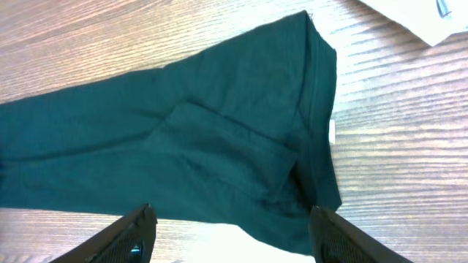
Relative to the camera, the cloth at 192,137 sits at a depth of 30.5 centimetres.
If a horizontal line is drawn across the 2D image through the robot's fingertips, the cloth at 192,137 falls above it.
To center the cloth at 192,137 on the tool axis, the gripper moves 5.1 centimetres left and 6.4 centimetres down.
